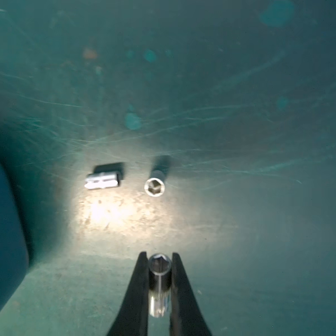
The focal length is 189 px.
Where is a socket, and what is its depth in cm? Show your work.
Pixel: (159, 279)
Edges: (159, 253), (159, 317)
Apparent span = 317 − 253 = 64 px
True span ≈ 3.0 cm
Distance from the camera = focal length × true span ÷ apparent span = 189 × 3.0 ÷ 64 = 8.9 cm
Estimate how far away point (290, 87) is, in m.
0.130
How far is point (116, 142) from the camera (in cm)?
15.2
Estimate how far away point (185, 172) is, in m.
0.151
